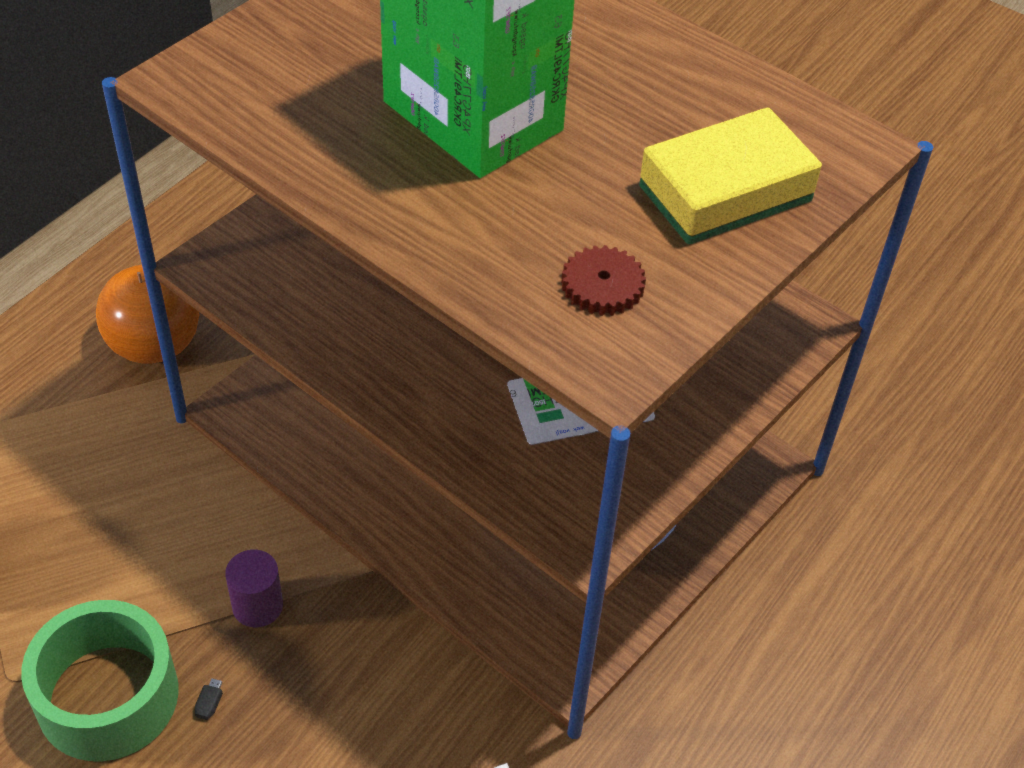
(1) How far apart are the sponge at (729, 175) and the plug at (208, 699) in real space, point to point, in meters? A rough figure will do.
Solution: 0.50
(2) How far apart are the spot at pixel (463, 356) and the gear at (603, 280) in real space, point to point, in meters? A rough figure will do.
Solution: 0.21
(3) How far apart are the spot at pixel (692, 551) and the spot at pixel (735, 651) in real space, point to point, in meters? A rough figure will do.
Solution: 0.08
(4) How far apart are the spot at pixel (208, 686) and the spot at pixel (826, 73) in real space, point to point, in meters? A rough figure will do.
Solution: 0.86
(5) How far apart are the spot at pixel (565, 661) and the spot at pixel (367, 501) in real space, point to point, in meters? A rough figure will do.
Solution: 0.20
